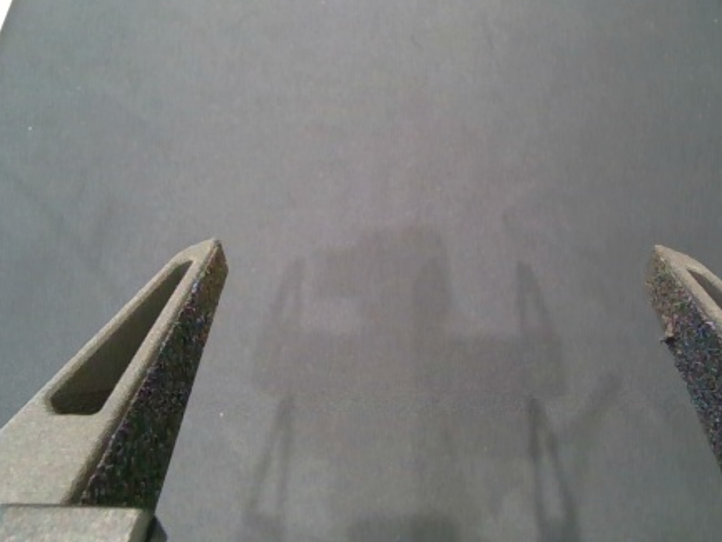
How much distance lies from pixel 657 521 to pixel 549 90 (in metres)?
0.212

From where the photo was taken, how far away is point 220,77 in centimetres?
29.9

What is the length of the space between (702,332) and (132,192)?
0.253 m

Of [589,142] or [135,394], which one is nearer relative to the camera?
[135,394]

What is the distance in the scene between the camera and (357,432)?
0.726 feet

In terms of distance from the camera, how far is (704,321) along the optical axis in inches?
3.77

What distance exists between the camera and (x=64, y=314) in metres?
0.247

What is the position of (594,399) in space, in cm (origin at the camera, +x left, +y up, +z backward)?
(-9.8, -5.4, -22.1)

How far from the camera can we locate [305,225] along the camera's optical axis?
260mm

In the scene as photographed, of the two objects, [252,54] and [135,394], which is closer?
[135,394]

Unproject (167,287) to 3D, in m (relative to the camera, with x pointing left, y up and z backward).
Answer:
(0.037, -0.003, -0.106)

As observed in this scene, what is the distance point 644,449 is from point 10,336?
274 millimetres

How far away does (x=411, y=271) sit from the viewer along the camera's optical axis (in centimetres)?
24.8

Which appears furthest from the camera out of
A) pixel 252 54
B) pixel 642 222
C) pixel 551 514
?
pixel 252 54

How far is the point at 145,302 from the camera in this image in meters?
0.101

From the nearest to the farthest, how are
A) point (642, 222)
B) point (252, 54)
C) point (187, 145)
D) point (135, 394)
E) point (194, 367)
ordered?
point (135, 394) < point (194, 367) < point (642, 222) < point (187, 145) < point (252, 54)

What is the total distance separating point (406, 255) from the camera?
0.251 m

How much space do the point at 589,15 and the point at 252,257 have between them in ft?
0.779

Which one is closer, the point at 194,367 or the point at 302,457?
the point at 194,367

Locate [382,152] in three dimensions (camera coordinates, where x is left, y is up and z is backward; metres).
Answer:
(-0.011, 0.060, -0.275)

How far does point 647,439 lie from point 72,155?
0.300 m

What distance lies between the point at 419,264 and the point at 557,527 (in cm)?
12.2

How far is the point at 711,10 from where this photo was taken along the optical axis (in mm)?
304
